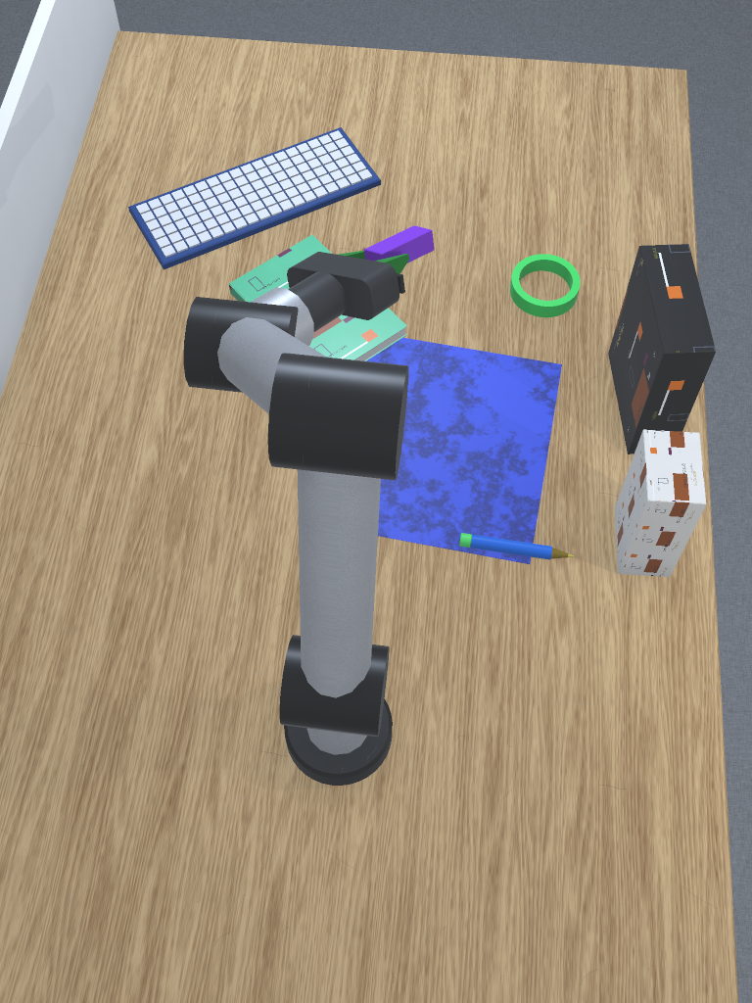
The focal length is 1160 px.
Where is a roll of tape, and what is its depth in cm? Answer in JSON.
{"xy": [550, 266], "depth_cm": 166.8}
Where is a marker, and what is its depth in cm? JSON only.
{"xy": [511, 547], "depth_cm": 143.1}
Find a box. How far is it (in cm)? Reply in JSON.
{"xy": [660, 343], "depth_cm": 134.3}
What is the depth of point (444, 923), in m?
1.22
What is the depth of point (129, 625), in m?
1.39
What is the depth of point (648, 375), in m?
1.40
